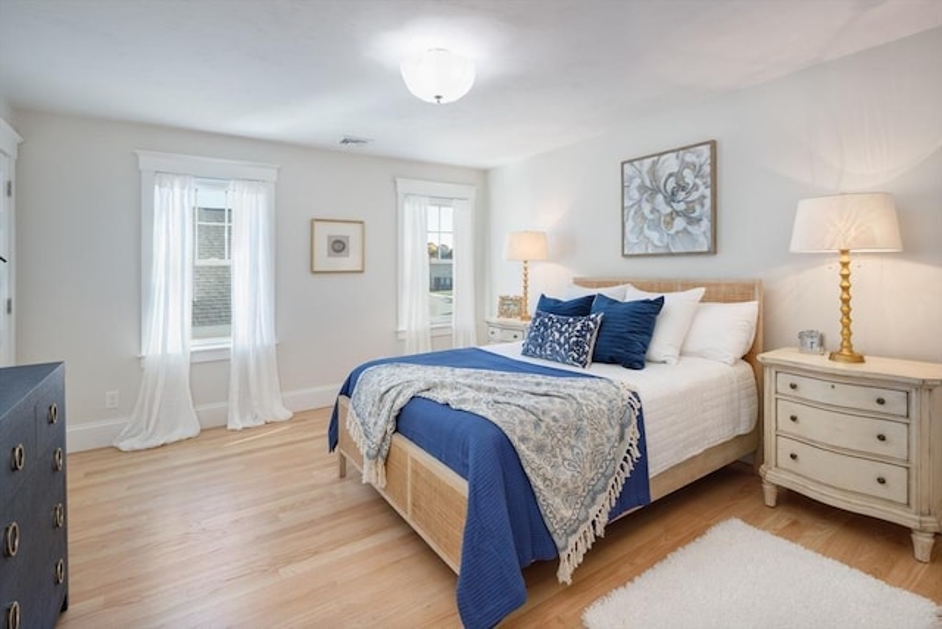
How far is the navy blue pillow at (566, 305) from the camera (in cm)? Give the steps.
Edges: (537, 304), (592, 306)
Physical size ≈ 36.5 cm
Size in the image = sqrt((592 - 537)^2 + (306 - 304)^2) = 55 px
Focal length ≈ 470 px
Distance = focal length * physical size / size in the image = 470 * 36.5 / 55 = 311.9 cm
